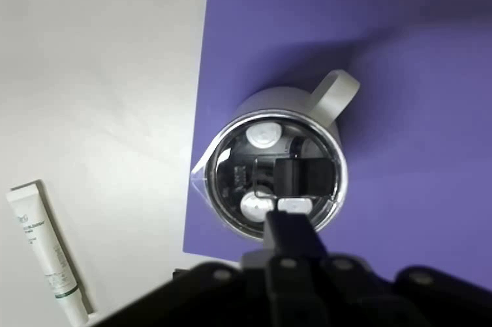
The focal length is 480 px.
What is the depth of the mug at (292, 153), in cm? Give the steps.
Physical size ~ 7.9 cm
Edges: (210, 144), (344, 159)
Apparent size = sqrt((344 - 210)**2 + (159 - 144)**2) = 135 px
Depth = focal length * physical size / apparent size = 480 * 7.9 / 135 = 28.1 cm
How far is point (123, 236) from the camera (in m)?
0.437
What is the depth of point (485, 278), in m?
0.383
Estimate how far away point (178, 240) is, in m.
0.426
